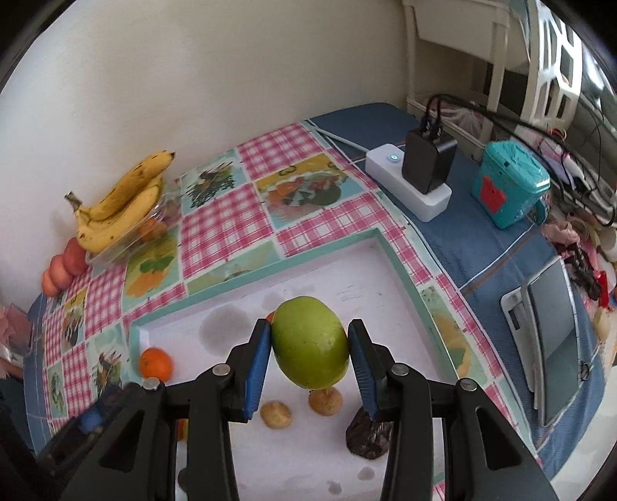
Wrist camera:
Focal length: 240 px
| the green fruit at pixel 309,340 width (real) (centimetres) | 3.7 |
